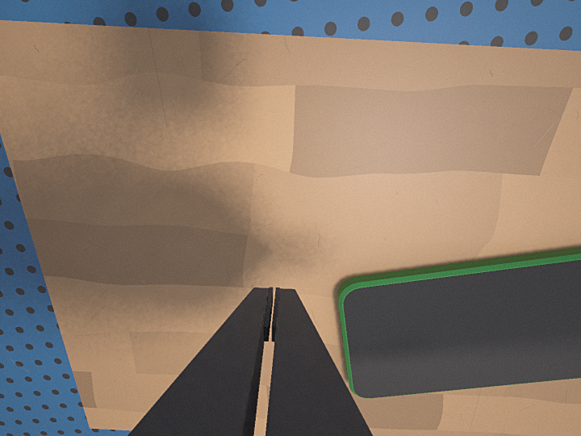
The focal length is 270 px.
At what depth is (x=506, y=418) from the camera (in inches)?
6.41

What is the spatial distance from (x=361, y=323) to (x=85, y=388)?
165mm

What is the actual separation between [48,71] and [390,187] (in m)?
0.14

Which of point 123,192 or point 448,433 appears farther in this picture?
point 448,433

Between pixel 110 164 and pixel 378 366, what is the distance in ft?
0.52

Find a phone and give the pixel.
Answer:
[463, 324]

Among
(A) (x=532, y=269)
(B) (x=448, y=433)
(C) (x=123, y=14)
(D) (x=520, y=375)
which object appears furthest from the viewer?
(B) (x=448, y=433)

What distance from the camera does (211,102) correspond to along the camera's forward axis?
10.6 centimetres

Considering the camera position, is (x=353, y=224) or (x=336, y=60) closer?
(x=336, y=60)

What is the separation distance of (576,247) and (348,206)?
0.11m

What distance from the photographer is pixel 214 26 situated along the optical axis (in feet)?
0.32

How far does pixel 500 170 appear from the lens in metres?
0.11

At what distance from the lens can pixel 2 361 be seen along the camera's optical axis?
0.16m

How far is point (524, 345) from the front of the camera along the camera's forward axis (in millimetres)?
133

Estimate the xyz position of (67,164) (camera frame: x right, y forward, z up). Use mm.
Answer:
(-94, 115, 23)

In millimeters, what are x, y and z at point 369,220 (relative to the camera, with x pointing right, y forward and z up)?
(35, 121, -1)

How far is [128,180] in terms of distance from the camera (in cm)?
11.7

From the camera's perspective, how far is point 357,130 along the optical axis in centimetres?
10.8
